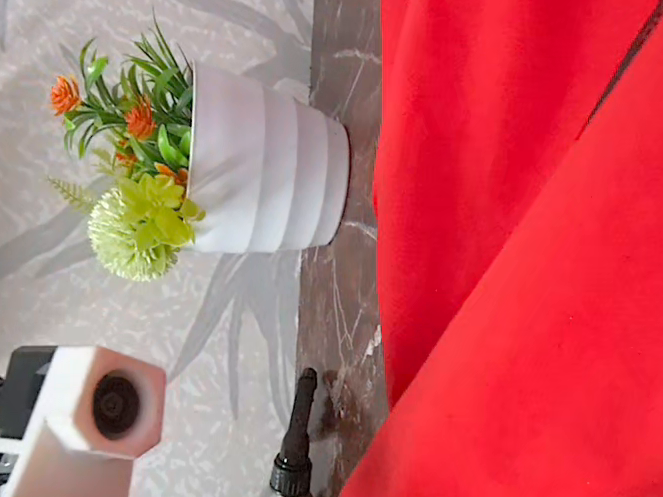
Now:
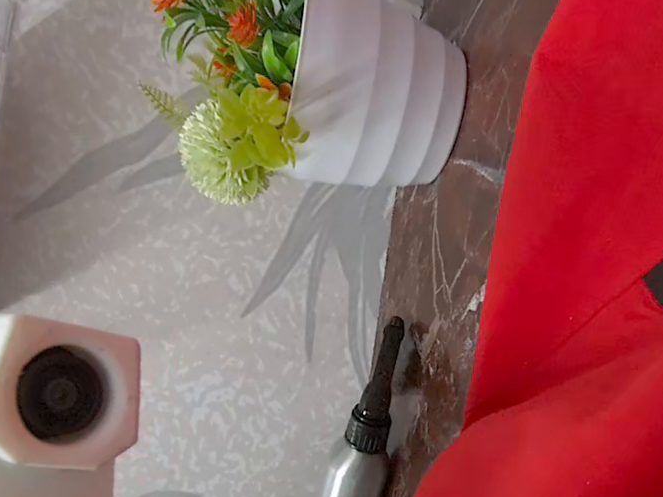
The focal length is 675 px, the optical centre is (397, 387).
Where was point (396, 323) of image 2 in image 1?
[309, 374]
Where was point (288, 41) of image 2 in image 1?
[182, 131]
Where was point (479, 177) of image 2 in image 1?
[365, 236]
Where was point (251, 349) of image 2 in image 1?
[177, 414]
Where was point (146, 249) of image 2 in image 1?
[66, 330]
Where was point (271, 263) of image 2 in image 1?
[190, 331]
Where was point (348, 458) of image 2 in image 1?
out of view
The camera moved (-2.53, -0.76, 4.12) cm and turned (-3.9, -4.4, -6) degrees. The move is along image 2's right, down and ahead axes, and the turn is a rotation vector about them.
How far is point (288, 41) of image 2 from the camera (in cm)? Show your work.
Same point in image 1: (182, 131)
Lens distortion: small, but non-square pixels can throw off triangulation
Depth ~ 41.5 cm
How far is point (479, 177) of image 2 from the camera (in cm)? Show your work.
Same point in image 1: (365, 236)
Lens distortion: small, but non-square pixels can throw off triangulation
Depth ~ 42.0 cm
